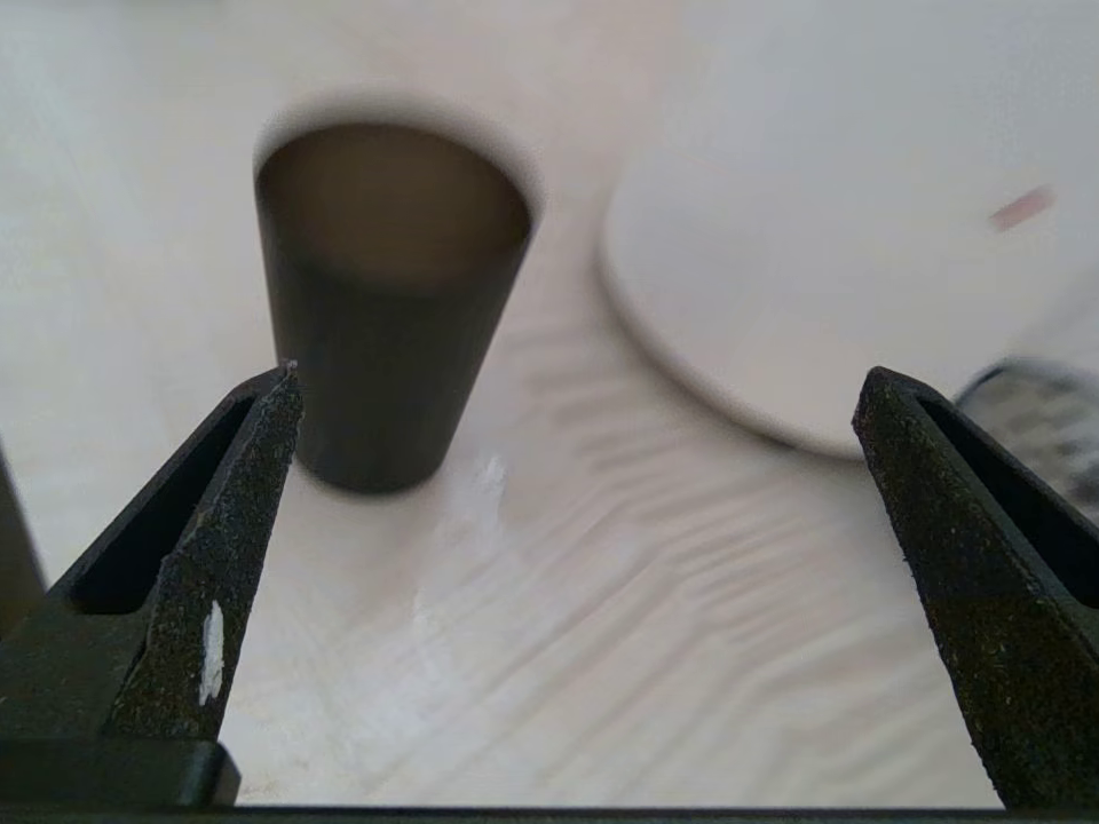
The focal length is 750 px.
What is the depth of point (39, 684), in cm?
6.9
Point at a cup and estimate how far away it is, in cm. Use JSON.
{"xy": [394, 213], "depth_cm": 22.6}
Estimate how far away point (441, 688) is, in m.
0.25
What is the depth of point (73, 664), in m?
0.07
